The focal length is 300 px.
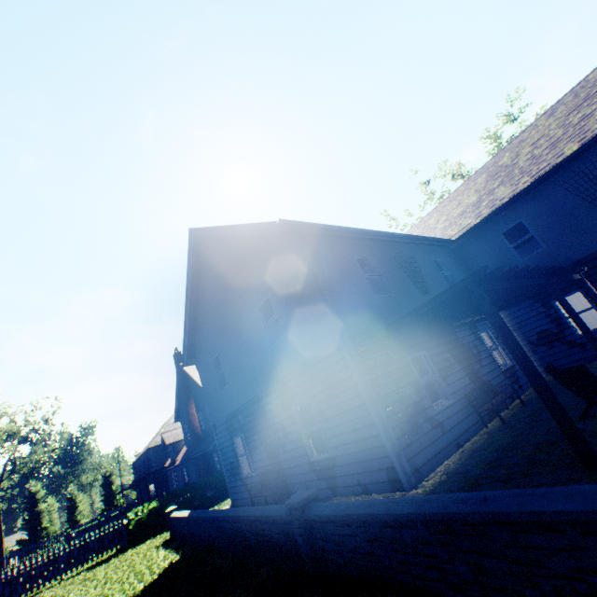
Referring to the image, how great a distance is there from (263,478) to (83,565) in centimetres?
1052

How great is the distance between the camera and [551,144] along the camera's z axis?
41.8ft

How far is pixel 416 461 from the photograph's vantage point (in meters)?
6.64

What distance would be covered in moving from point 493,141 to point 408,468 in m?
28.0

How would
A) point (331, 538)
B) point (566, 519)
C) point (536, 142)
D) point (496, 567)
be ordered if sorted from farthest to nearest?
point (536, 142), point (331, 538), point (496, 567), point (566, 519)

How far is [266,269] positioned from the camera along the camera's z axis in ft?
32.2

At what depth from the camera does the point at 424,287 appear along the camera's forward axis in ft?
36.5

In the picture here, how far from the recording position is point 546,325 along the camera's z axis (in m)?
12.2

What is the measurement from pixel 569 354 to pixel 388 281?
27.0 ft

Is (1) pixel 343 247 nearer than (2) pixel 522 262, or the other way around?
(1) pixel 343 247

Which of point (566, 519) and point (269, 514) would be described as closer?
point (566, 519)

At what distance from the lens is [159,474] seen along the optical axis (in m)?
42.0

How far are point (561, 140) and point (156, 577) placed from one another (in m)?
20.3

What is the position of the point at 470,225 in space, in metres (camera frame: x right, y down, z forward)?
(8.08, -3.44, 14.01)

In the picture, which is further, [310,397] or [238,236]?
[238,236]

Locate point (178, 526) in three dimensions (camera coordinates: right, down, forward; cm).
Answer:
(-434, 826, 1081)

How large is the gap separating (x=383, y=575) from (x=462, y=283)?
14.6 feet

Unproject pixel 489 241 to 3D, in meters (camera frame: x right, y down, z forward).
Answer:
(8.66, -2.61, 13.55)

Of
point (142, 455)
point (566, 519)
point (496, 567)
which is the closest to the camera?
point (566, 519)

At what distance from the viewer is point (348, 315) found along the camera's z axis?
800cm

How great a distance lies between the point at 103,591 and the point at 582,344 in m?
17.7

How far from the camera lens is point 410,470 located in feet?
20.5

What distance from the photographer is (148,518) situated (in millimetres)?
14883
